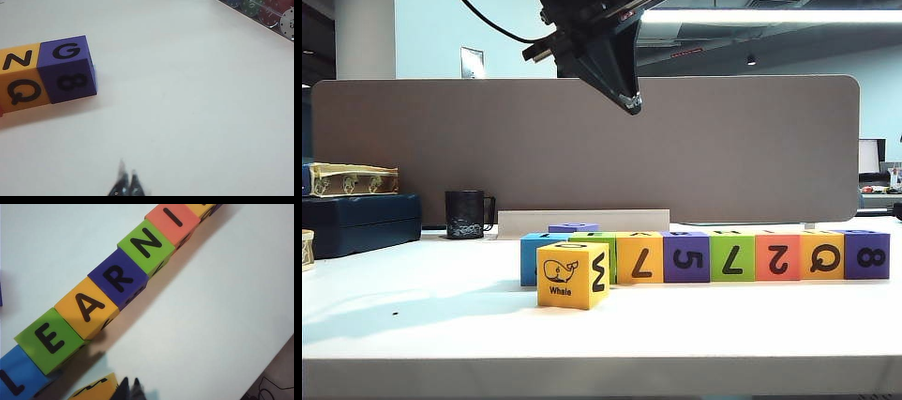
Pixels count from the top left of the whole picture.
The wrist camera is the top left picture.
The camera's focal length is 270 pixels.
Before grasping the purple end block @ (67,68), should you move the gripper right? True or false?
false
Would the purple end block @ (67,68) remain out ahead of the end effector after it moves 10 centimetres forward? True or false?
true
